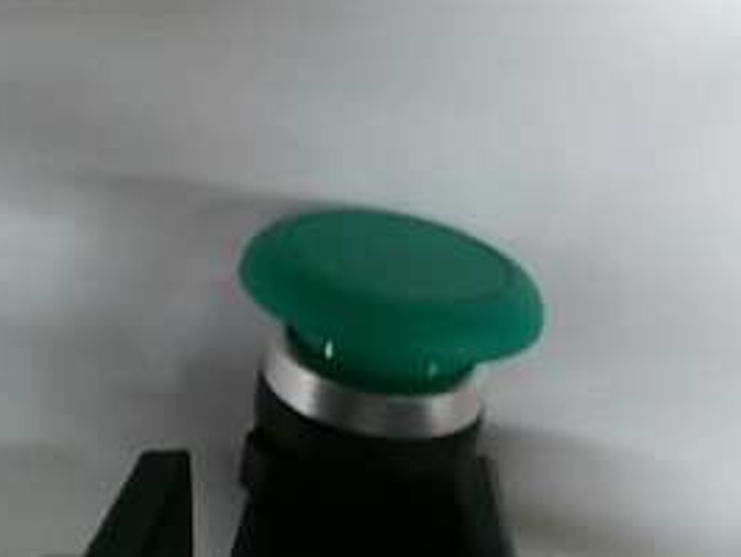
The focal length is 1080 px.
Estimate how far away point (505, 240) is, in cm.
15.6
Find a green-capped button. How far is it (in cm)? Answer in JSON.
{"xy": [391, 299], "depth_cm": 13.8}
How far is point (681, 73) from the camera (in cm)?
14.8
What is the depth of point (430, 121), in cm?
15.2
